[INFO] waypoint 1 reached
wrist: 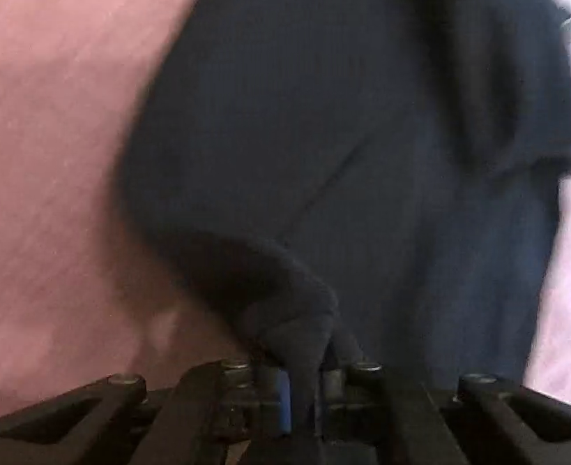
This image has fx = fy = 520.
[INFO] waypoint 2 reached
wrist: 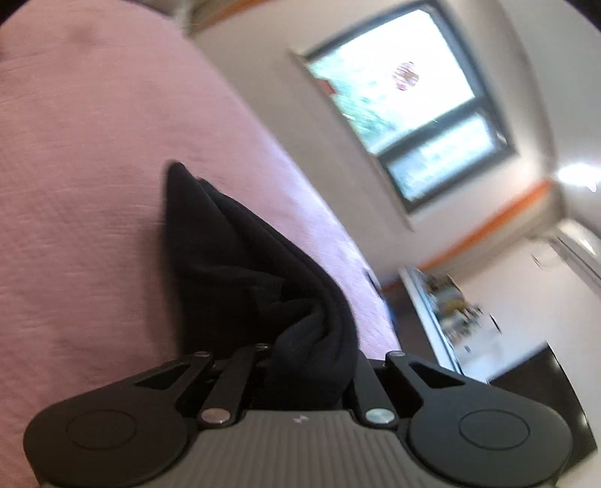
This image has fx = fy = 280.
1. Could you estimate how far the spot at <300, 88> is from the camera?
163.1 centimeters
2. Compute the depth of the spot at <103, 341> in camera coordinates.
17.2 centimeters
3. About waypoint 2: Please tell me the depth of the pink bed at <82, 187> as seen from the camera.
21.4 centimeters
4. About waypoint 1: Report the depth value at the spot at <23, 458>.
6.4 centimeters
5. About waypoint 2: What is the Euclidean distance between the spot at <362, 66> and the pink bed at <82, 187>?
205.6 centimeters
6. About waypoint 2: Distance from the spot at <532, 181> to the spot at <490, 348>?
159.2 centimeters
